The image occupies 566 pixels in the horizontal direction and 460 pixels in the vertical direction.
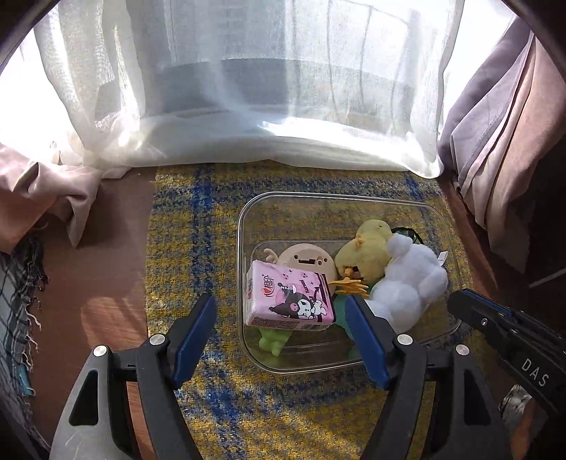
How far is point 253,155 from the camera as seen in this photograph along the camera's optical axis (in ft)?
0.98

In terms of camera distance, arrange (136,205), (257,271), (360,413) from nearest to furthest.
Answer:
1. (257,271)
2. (360,413)
3. (136,205)

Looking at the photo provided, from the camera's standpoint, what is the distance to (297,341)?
0.746ft

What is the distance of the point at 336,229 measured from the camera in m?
0.29

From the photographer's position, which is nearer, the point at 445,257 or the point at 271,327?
the point at 271,327

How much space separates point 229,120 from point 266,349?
31.2 centimetres

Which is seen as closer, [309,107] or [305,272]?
[305,272]

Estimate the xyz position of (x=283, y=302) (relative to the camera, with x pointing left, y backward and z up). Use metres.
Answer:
(-0.001, -0.157, -0.047)

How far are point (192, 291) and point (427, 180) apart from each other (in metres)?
0.46

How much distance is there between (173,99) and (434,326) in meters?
0.53

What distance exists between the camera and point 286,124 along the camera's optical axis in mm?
296

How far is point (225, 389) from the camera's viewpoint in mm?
195

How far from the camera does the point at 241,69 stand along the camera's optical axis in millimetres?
234

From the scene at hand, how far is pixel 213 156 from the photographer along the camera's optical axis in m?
0.29

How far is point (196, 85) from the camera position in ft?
0.80

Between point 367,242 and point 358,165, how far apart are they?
0.591 feet

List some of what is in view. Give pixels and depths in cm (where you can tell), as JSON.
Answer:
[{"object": "clear plastic bin", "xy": [339, 197]}, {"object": "plaid fringed cloth", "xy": [17, 283]}, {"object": "beige round toy", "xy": [304, 258], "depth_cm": 22.5}, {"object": "rug", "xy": [191, 226], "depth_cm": 26.1}, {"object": "yellow duck plush", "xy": [364, 247], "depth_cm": 20.1}, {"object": "sheer white curtain", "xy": [276, 88], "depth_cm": 25.9}]

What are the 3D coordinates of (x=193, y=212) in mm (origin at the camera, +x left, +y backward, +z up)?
(115, -268, 35)
